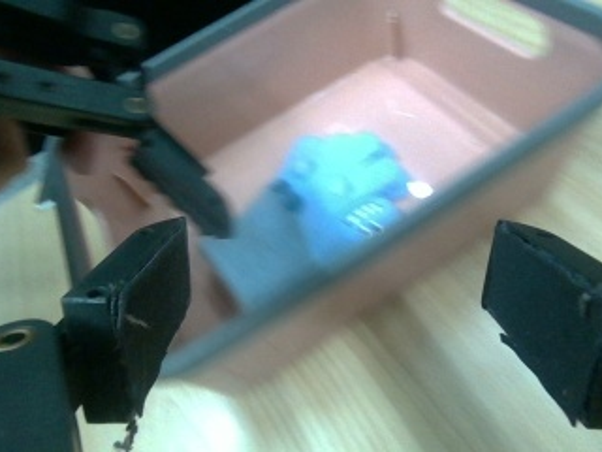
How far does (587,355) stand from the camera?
6.7cm

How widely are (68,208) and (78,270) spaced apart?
45 mm

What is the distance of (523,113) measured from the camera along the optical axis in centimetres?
25.3

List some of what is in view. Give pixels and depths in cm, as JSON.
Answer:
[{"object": "bin", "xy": [501, 161], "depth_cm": 15.8}, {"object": "blue-grey glove", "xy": [326, 202], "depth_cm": 24.8}]

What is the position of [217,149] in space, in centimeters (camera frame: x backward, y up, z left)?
(-32.1, 6.0, 6.6)

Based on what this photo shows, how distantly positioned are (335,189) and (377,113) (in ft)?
0.290

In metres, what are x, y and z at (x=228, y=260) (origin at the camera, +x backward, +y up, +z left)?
(-0.236, -0.020, 0.042)

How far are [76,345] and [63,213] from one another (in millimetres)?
168

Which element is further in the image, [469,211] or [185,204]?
[469,211]

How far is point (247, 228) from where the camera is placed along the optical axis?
245 millimetres

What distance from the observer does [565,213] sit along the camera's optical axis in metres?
0.232

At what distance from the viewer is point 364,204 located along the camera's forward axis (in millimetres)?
244

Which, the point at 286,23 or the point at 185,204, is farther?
the point at 286,23

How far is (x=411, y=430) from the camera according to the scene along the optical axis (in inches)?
7.67

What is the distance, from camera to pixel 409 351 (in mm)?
214

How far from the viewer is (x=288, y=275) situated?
8.93 inches

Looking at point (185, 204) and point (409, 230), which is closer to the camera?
point (185, 204)

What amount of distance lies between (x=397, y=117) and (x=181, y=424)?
9.61 inches
